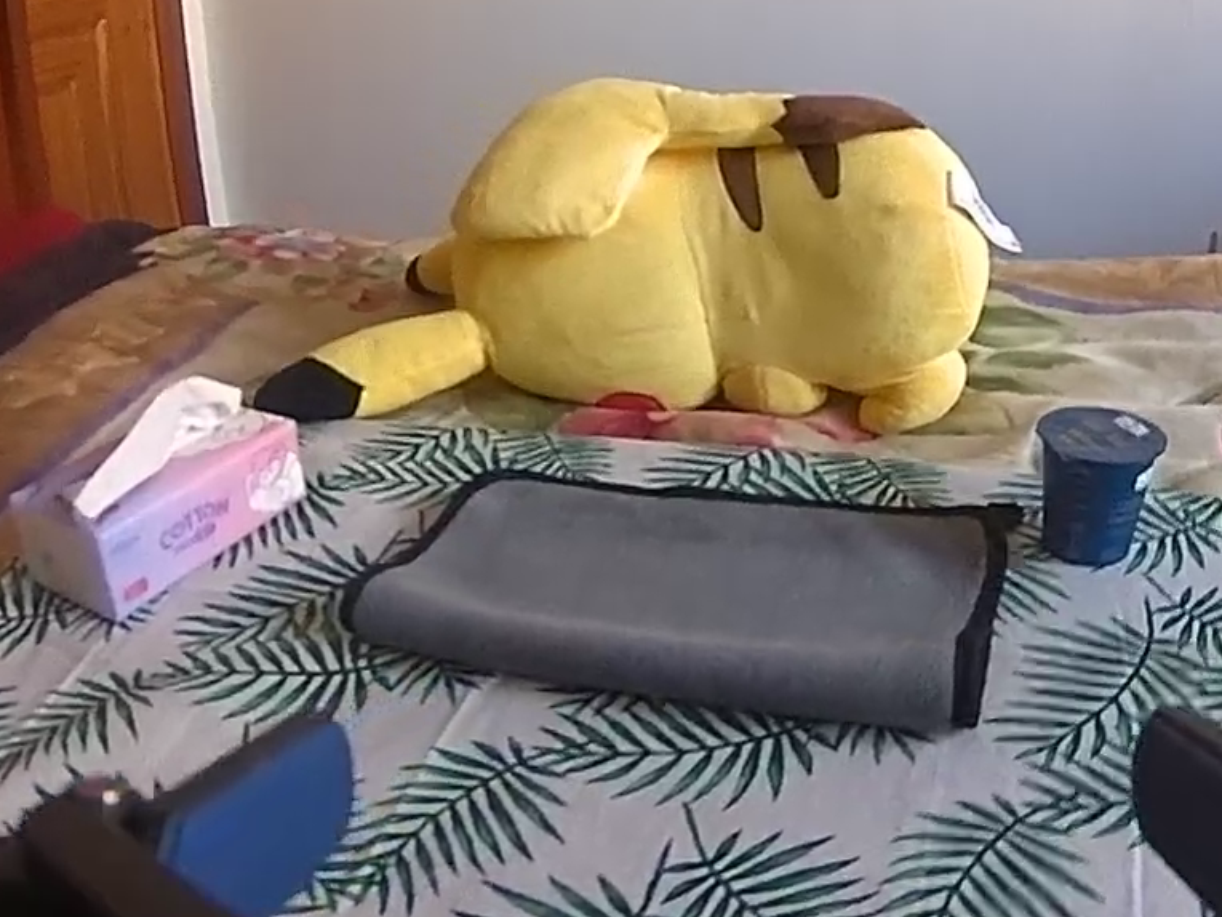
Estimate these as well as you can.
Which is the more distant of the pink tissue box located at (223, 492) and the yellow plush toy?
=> Of the pink tissue box located at (223, 492) and the yellow plush toy, the more remote from the camera is the yellow plush toy.
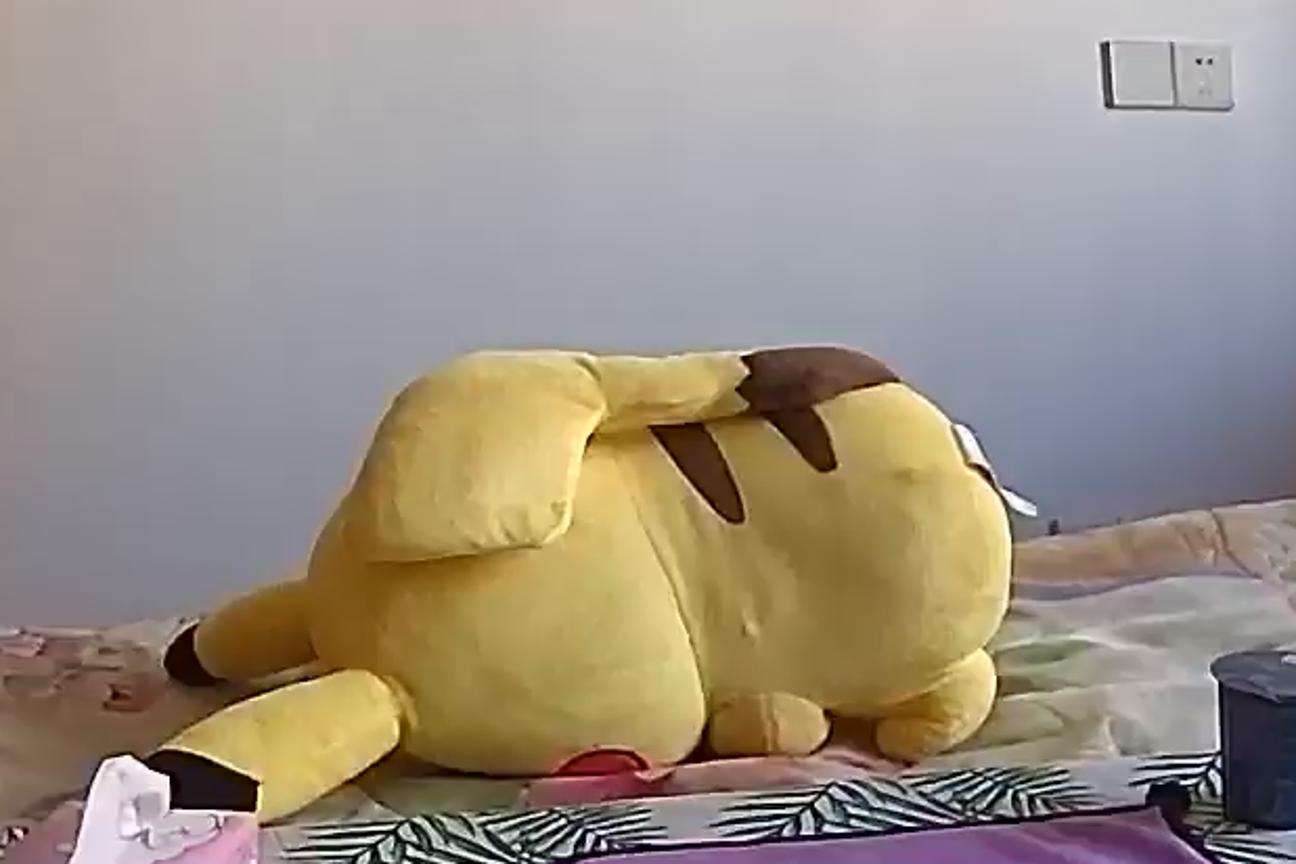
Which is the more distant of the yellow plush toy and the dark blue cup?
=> Of the yellow plush toy and the dark blue cup, the more remote from the camera is the yellow plush toy.
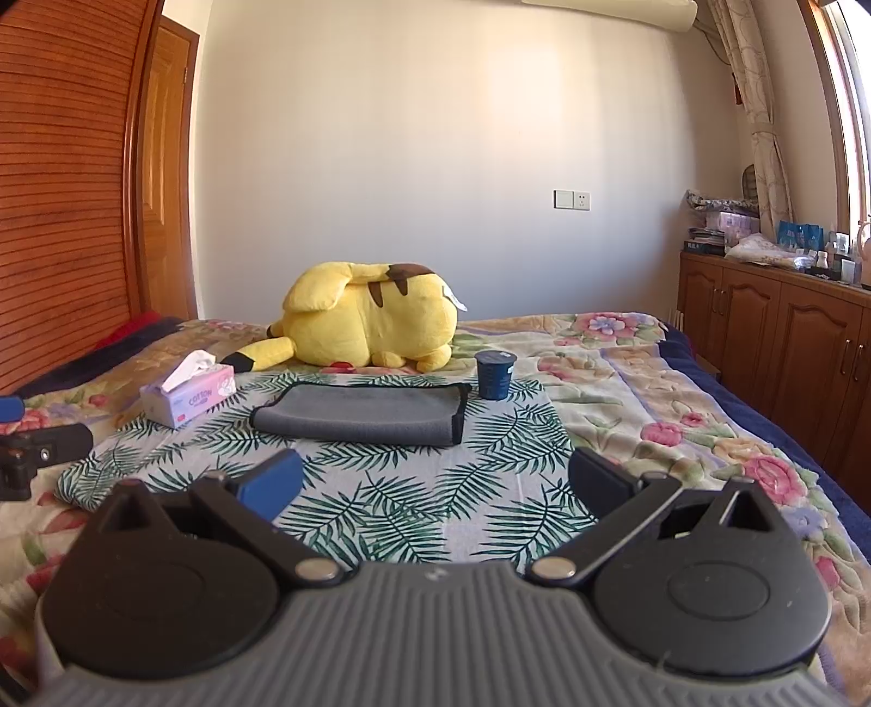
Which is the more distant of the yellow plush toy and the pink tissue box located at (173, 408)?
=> Of the yellow plush toy and the pink tissue box located at (173, 408), the more remote from the camera is the yellow plush toy.
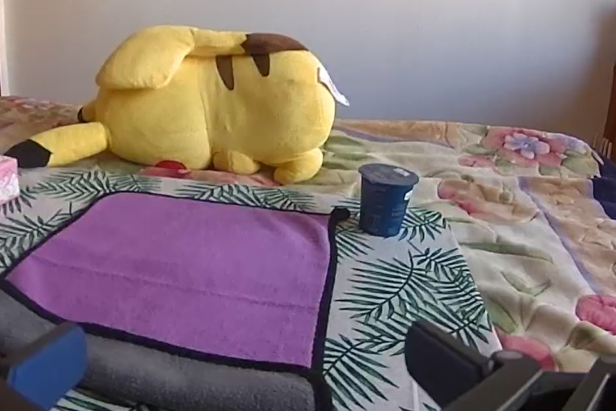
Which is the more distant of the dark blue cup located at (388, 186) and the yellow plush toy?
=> Of the dark blue cup located at (388, 186) and the yellow plush toy, the more remote from the camera is the yellow plush toy.
